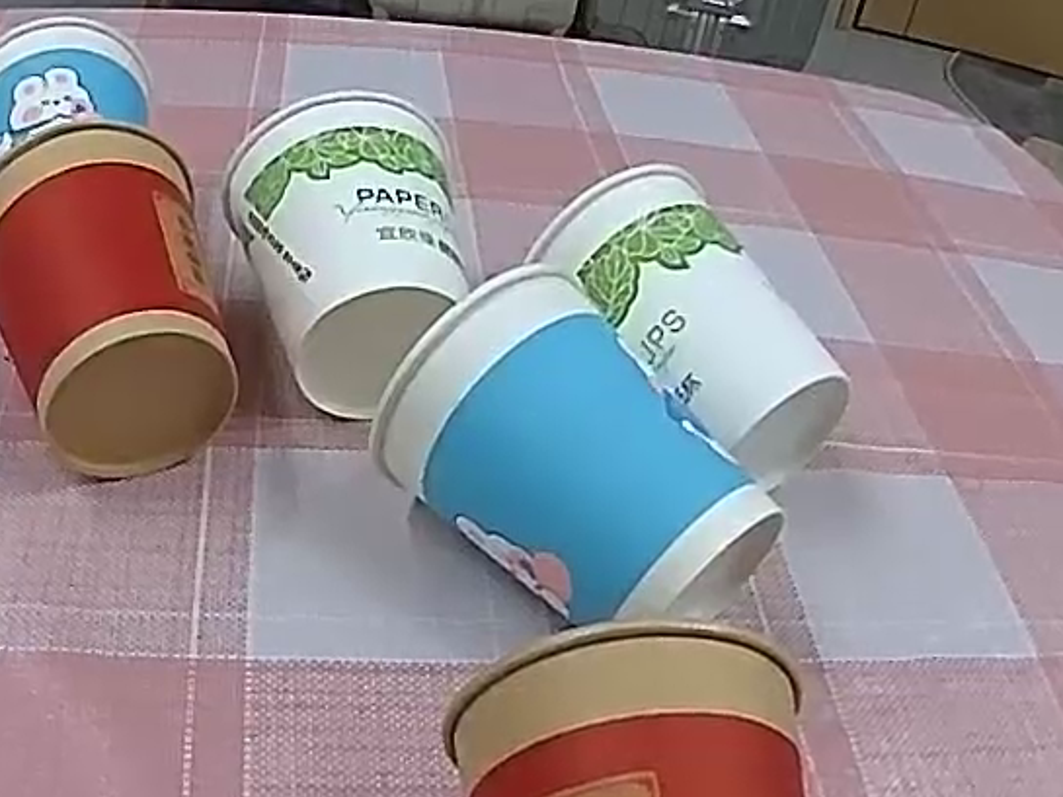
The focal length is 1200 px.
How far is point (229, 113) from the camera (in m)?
0.48
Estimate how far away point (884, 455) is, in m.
0.38
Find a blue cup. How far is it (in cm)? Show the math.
Position in the image: (521, 423)
Opposite edges: (485, 551), (659, 391)
Size in the image = sqrt((659 - 485)^2 + (551 - 391)^2) = 236 px
Physical size ≈ 5.6 cm
Distance = focal length * physical size / size in the image = 1200 * 5.6 / 236 = 28.5 cm
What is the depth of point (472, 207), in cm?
44.8
